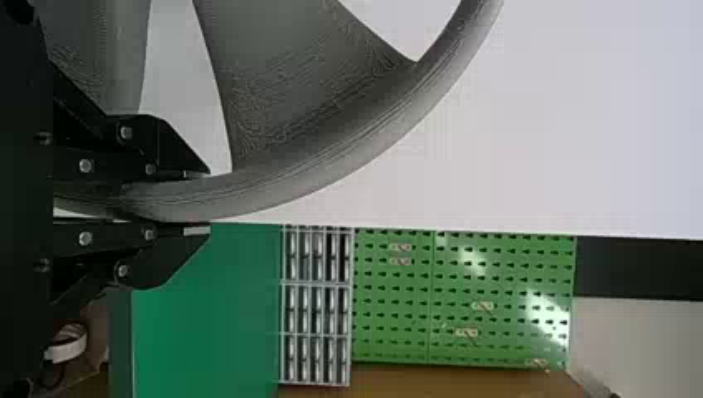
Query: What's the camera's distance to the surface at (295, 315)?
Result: 111.0 centimeters
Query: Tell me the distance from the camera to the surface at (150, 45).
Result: 37.6 centimeters
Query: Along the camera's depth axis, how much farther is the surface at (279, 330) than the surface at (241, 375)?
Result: 34.4 centimeters
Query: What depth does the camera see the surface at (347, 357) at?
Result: 111.2 centimeters
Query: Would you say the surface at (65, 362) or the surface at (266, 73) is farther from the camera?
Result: The surface at (65, 362)
